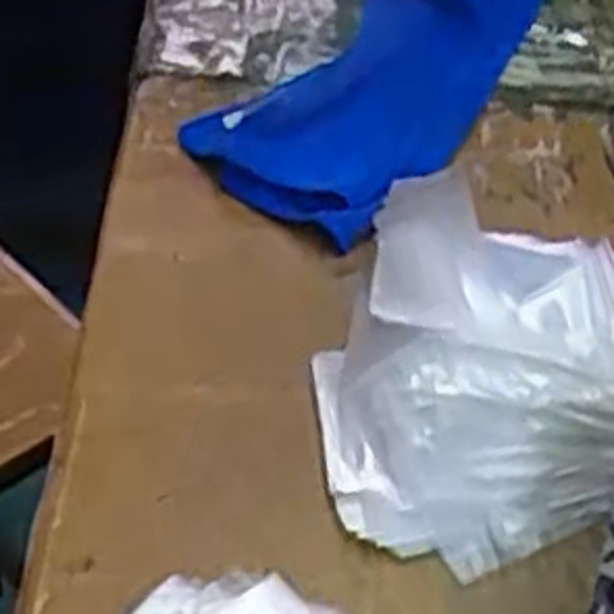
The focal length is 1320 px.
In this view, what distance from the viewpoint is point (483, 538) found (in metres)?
0.538

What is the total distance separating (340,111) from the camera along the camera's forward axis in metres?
0.715

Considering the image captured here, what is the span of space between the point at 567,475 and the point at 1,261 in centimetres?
52.7

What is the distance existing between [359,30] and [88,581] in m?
0.388

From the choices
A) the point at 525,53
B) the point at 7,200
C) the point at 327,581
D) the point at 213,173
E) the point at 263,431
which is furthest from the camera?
the point at 7,200

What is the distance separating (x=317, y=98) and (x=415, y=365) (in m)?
0.247

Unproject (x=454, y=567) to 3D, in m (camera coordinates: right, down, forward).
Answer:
(0.058, 0.102, 0.525)

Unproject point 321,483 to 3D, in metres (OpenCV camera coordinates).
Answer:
(0.006, 0.072, 0.549)

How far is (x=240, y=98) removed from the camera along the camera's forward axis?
74.8 cm

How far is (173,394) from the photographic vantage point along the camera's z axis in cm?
60.3

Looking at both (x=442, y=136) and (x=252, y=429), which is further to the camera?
(x=442, y=136)

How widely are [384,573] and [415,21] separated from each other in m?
0.383

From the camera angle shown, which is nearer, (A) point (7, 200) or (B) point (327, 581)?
(B) point (327, 581)

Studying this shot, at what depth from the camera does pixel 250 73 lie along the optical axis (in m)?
0.759

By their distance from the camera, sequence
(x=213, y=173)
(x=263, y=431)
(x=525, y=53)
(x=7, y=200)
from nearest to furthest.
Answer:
(x=263, y=431) < (x=213, y=173) < (x=525, y=53) < (x=7, y=200)

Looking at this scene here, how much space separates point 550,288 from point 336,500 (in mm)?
124

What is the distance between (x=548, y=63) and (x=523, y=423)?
0.331m

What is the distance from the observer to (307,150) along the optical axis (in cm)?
69.8

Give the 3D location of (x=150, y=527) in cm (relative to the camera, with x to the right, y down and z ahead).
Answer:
(-6.2, 8.8, 54.6)

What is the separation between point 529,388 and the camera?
52.1 centimetres

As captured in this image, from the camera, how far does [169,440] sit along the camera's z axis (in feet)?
1.905

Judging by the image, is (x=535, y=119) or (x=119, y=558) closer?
(x=119, y=558)

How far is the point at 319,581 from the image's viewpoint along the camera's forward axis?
1.703 feet
